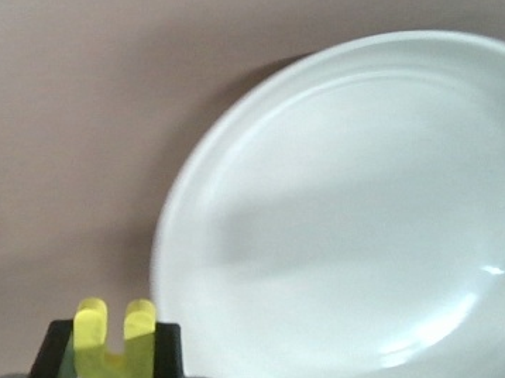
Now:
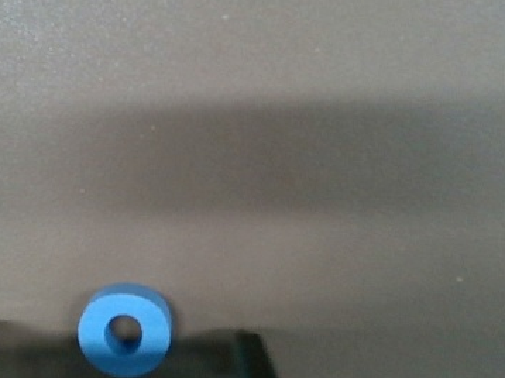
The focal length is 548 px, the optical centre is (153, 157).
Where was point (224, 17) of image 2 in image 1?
out of view
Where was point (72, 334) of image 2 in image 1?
out of view
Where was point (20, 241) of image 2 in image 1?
out of view
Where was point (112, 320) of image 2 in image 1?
out of view
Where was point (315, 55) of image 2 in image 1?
out of view
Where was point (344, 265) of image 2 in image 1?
out of view
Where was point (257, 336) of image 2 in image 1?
on the gripper
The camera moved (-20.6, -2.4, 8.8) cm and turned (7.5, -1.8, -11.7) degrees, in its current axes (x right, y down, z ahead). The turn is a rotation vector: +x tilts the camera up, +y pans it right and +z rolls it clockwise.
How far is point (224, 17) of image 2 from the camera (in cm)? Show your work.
Same point in image 1: out of view, so can't triangulate
Depth ≈ 14.1 cm
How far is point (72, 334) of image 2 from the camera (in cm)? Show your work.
Same point in image 1: out of view, so can't triangulate
Depth ≈ 15.5 cm
